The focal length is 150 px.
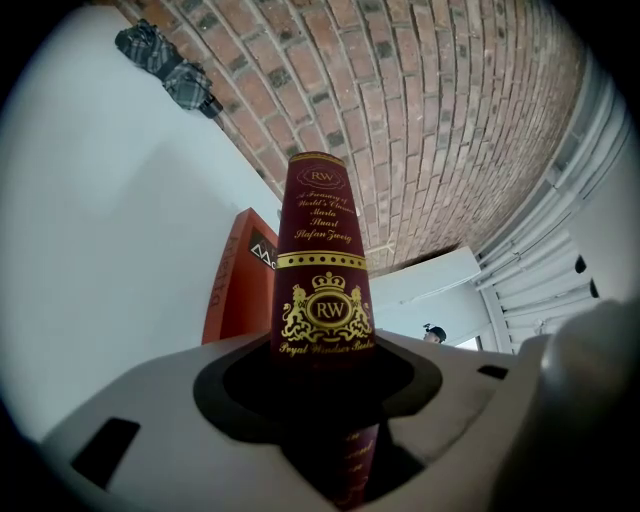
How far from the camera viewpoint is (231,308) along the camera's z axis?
14.6 centimetres

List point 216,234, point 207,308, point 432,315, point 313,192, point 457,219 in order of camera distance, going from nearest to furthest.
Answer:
point 313,192
point 207,308
point 216,234
point 457,219
point 432,315

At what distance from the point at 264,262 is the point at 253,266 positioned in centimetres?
2.8

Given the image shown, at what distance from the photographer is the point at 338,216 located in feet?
0.314

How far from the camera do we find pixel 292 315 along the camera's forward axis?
7.5 cm

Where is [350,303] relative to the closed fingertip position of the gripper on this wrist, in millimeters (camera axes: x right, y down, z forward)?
(9, -28, -31)

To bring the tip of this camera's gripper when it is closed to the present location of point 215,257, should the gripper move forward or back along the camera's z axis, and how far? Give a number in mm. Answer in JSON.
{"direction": "forward", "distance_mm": 74}

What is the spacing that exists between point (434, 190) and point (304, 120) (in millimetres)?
600

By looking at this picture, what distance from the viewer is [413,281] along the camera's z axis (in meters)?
1.117

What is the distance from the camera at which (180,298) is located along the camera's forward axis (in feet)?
0.401

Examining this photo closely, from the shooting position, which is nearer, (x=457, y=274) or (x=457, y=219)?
(x=457, y=219)

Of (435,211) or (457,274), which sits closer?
(435,211)

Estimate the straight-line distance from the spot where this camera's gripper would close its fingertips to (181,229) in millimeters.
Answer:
195

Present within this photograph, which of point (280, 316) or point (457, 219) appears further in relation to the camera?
point (457, 219)

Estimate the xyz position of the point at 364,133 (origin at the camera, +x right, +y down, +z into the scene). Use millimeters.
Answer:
(124, -332, 330)

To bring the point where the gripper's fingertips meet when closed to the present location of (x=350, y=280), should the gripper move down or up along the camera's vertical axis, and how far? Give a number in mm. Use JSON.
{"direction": "up", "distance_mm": 40}

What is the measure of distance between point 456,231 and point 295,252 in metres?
1.352

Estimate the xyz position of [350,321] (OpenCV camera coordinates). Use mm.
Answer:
(17, 35, 76)

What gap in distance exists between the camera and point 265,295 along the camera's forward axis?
20.8 centimetres

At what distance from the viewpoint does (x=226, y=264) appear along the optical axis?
0.175 metres

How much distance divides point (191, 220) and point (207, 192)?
0.065 meters

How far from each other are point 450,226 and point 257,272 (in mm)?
1194

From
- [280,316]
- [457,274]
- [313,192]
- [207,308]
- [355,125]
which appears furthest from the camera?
[457,274]

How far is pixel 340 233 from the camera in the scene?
0.092m

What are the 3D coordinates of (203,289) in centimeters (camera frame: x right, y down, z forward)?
(-13.6, 3.9, 15.2)

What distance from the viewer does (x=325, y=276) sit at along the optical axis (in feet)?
0.262

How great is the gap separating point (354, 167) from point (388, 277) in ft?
3.367
